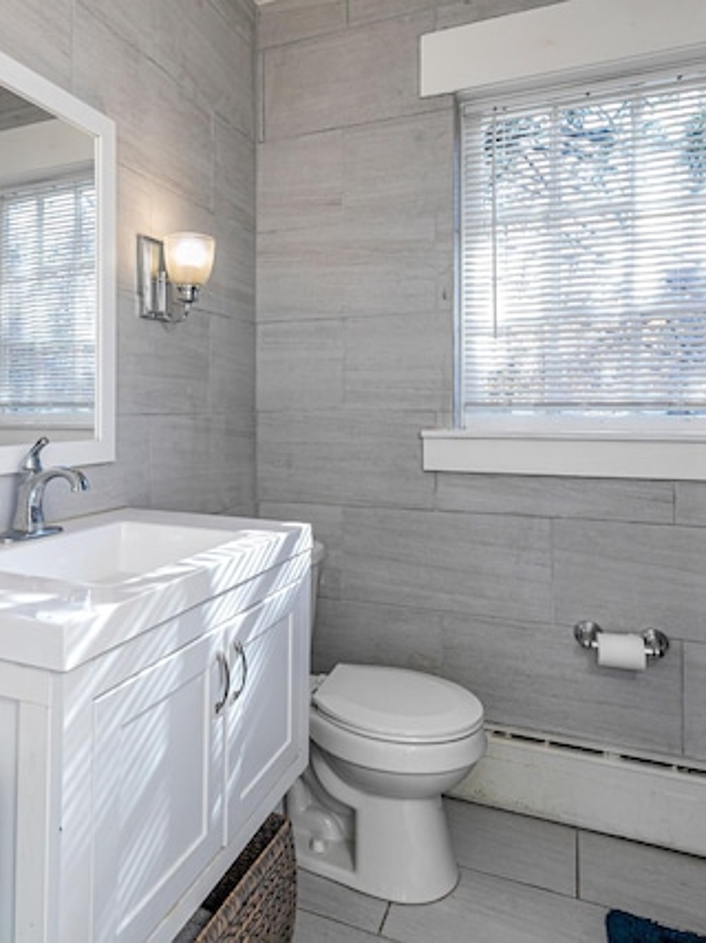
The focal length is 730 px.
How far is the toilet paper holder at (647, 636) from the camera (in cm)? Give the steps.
Edges: (572, 633), (670, 645)
Actual size ≈ 27.6 cm
Size in the image = √((670 - 572)² + (645 - 633)²) = 99 px
Distance from the camera = focal length · actual size / size in the image = 730 · 27.6 / 99 = 203.5 cm
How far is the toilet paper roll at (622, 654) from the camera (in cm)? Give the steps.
Edges: (595, 650), (649, 650)
Actual size ≈ 14.7 cm
Size in the image = 649 - 595 = 54 px
Distance from the camera = focal length · actual size / size in the image = 730 · 14.7 / 54 = 198.7 cm
